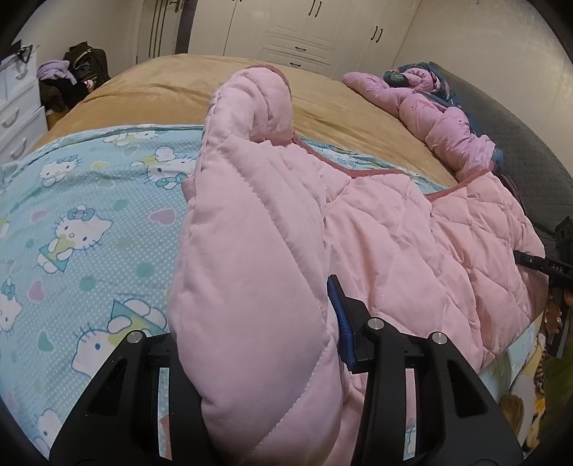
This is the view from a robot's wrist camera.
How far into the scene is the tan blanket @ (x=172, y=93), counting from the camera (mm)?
506
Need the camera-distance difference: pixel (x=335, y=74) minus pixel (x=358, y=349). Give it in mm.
2047
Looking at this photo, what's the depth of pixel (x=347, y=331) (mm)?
72
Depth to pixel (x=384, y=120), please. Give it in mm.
952
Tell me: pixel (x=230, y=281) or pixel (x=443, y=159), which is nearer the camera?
pixel (x=230, y=281)
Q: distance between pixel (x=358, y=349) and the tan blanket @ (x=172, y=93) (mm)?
726
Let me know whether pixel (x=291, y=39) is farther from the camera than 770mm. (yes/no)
yes
